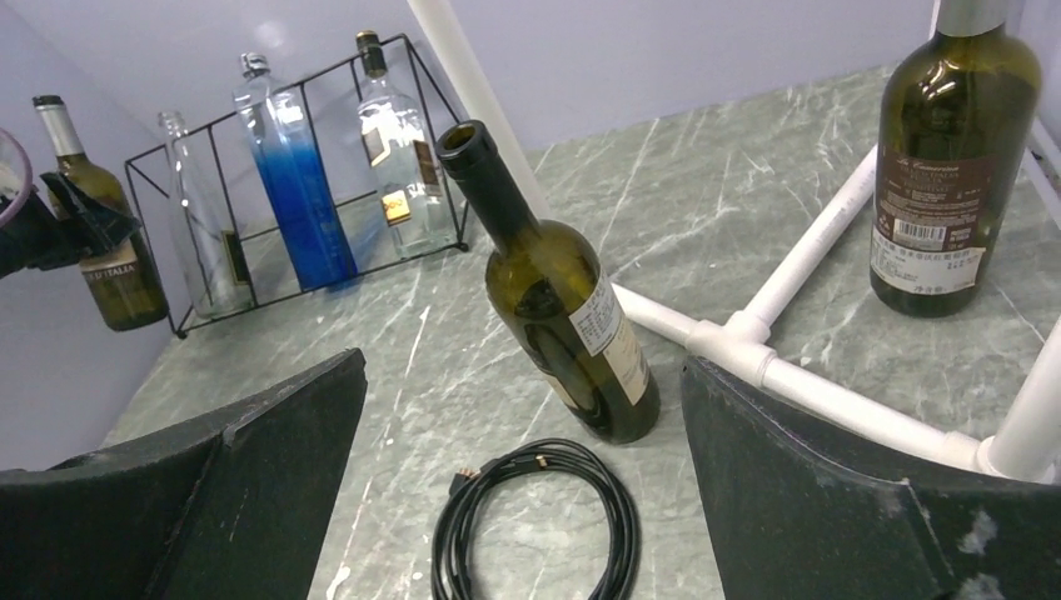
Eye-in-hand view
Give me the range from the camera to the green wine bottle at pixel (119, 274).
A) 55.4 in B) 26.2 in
B
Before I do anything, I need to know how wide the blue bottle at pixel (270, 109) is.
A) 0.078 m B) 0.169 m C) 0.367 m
A
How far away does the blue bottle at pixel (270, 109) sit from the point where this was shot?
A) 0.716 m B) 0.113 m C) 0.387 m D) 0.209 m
A
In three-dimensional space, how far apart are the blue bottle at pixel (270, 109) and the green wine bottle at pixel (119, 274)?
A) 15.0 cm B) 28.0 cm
B
